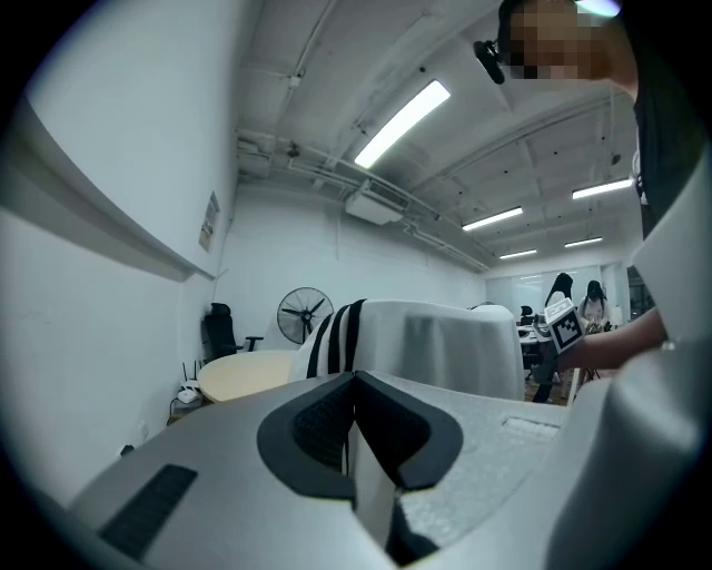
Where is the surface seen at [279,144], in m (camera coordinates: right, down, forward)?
(-0.966, -1.807, 1.641)

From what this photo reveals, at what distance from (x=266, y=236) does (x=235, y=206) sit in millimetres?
675

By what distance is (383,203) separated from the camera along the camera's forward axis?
2649 millimetres

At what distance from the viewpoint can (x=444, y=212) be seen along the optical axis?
373.4 cm

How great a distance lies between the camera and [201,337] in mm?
1466

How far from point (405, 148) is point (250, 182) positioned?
2.435 metres

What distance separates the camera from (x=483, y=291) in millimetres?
6116

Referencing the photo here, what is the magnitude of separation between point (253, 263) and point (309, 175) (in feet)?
5.337

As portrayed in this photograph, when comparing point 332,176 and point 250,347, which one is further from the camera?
point 332,176

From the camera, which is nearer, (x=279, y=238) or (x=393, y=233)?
(x=279, y=238)

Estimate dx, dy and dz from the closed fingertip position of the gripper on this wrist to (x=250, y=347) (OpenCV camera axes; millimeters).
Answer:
(-1419, 765, 1862)

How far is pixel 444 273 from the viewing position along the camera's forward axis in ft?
15.448

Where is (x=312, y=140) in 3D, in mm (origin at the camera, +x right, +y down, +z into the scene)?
(-599, -1985, 1822)

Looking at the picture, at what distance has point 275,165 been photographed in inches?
79.91

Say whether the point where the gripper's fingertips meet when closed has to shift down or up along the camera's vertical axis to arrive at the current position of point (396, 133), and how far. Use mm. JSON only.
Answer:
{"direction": "up", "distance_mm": 1561}

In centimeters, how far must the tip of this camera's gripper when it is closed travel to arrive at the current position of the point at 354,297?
289.9

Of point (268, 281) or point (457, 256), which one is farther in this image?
point (457, 256)

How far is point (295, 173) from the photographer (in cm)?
234.2

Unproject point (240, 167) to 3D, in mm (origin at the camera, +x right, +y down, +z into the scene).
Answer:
(-1672, -1734, 1853)

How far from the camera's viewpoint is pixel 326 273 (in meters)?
2.759

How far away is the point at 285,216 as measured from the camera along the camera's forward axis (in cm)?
245.4

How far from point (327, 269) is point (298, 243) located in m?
0.640

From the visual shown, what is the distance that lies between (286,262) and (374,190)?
173.2cm

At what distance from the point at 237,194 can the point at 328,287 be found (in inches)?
81.97

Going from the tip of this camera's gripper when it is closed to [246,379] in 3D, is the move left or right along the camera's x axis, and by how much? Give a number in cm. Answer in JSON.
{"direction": "left", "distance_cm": 66.2}

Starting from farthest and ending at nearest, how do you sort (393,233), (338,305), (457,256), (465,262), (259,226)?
(465,262) → (457,256) → (393,233) → (338,305) → (259,226)

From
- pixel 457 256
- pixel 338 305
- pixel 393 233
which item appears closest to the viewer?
pixel 338 305
